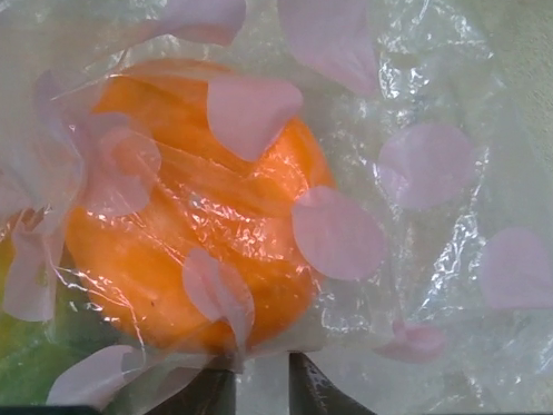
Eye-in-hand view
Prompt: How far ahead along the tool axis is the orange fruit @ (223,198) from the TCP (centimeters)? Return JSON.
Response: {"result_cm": 1.1}

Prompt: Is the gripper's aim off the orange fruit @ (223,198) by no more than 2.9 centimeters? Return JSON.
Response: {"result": false}

